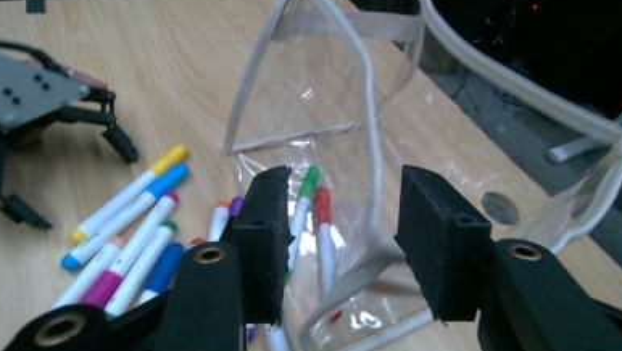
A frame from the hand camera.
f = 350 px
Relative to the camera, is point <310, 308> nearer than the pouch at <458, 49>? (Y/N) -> N
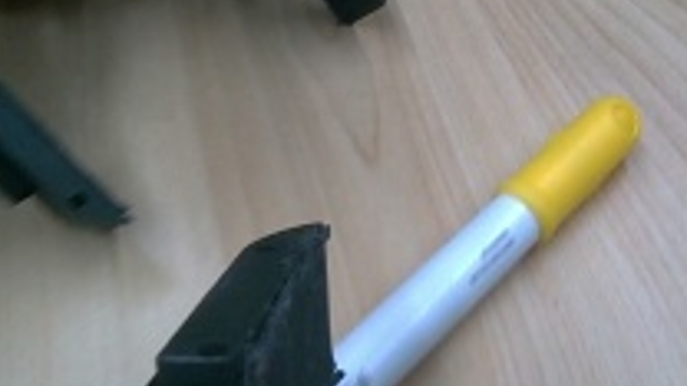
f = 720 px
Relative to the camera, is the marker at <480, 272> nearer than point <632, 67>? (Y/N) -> Y
